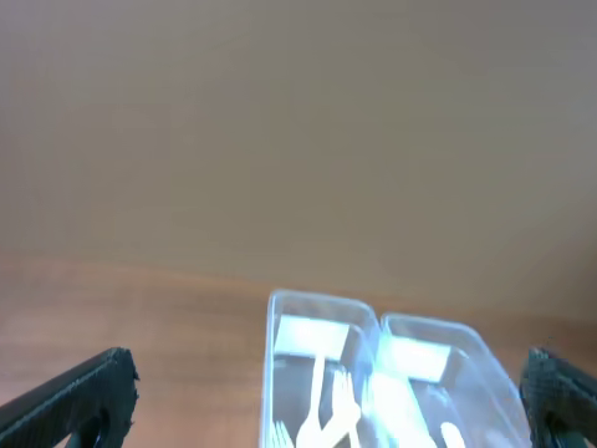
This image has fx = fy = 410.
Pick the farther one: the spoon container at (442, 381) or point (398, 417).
The spoon container at (442, 381).

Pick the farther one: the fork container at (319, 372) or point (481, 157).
Point (481, 157).

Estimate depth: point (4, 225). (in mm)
618 mm.

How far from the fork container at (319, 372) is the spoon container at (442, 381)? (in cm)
16.6 cm.

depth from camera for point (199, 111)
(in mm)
575 mm.

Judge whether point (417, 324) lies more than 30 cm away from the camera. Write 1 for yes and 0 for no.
1

